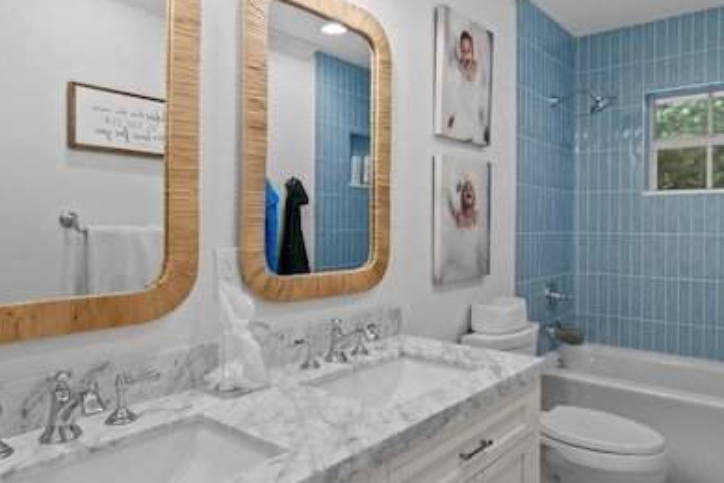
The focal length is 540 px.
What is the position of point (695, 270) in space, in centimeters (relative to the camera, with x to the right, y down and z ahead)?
(191, 16, 302)

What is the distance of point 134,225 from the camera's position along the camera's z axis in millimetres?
1263

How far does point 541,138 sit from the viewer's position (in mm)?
3035

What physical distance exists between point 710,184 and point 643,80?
73 centimetres

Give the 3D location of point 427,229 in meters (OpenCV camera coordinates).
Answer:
(0.27, -0.05, 2.16)

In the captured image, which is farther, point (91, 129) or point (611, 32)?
point (611, 32)

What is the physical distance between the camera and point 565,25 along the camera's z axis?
325 centimetres

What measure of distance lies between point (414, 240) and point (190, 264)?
0.98 m

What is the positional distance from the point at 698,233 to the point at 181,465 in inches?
119

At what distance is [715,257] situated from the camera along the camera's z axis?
2.96m

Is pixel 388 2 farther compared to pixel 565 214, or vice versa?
pixel 565 214

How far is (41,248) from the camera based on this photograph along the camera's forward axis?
113 cm

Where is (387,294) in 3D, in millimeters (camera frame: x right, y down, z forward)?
(95, 193, 1972)

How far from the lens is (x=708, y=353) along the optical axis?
2969 mm

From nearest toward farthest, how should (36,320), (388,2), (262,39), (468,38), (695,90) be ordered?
1. (36,320)
2. (262,39)
3. (388,2)
4. (468,38)
5. (695,90)

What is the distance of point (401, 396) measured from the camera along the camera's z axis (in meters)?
1.70

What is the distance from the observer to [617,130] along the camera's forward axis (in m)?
3.29

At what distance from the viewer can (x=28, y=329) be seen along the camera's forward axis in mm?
1087

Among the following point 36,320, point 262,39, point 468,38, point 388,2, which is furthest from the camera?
point 468,38

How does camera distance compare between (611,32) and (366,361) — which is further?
(611,32)

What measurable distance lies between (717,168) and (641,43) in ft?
2.84

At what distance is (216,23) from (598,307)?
2.88 m

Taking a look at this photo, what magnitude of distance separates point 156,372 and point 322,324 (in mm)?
555
